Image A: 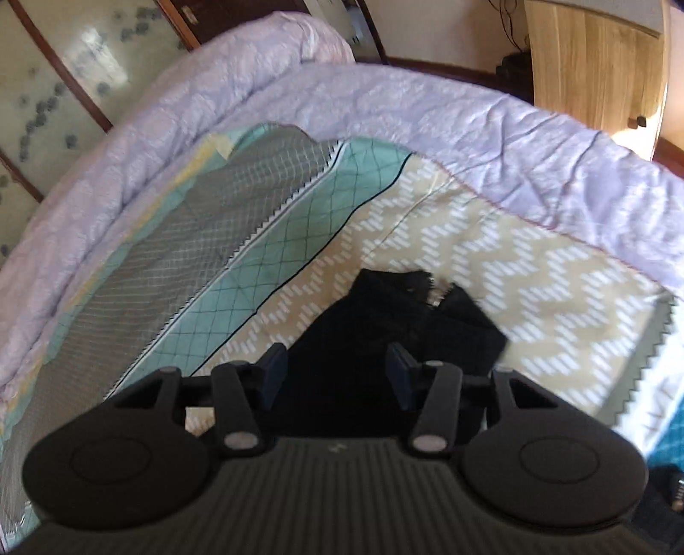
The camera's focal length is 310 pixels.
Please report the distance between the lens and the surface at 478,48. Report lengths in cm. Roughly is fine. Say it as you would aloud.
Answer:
one hundred four centimetres
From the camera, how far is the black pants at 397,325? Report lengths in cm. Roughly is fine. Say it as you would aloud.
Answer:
twenty-two centimetres
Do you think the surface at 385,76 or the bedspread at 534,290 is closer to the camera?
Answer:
the bedspread at 534,290
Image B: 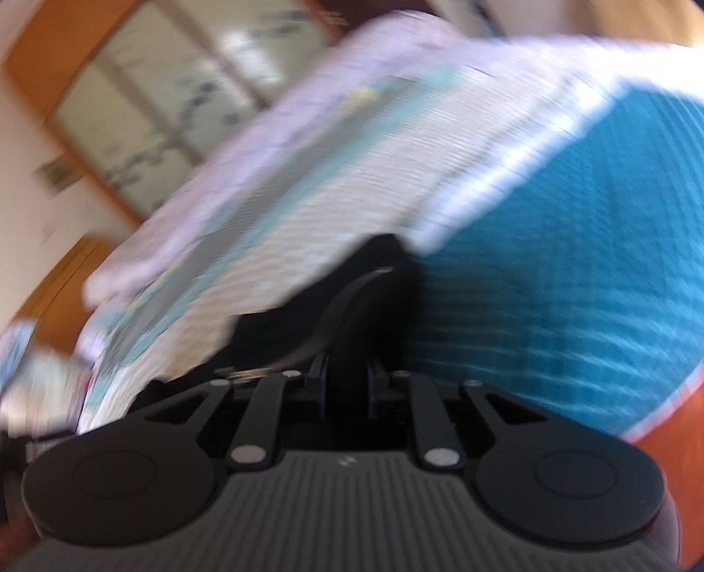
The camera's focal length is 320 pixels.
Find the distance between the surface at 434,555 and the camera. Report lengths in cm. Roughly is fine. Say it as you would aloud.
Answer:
three centimetres
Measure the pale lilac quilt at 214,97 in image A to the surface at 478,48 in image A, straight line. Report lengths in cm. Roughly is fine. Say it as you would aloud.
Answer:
one hundred sixteen centimetres
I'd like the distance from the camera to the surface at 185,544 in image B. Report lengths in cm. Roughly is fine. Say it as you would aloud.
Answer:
three centimetres
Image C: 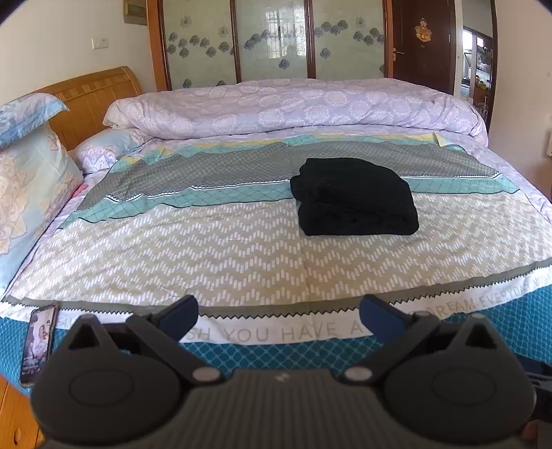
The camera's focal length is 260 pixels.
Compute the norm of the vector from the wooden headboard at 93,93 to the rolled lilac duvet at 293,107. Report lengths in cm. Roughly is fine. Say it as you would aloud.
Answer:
one hundred sixteen centimetres
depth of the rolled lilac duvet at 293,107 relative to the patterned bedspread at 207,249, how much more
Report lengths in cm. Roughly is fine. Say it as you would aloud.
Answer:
fifty-five centimetres
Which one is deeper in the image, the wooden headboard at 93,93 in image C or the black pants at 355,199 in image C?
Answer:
the wooden headboard
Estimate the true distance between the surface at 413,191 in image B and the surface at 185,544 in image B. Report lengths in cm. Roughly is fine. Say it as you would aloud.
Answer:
thirty-five centimetres
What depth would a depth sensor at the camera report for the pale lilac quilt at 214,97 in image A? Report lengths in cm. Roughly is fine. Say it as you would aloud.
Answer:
sixty-three centimetres
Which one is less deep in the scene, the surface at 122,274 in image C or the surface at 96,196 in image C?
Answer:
the surface at 122,274 in image C
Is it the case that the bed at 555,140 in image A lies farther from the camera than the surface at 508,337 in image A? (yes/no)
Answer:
yes
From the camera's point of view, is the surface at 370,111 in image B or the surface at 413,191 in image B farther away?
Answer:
the surface at 370,111 in image B
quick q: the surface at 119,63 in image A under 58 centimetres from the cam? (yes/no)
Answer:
no
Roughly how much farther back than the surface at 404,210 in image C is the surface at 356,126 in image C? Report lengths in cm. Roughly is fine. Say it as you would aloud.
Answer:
fifty-four centimetres
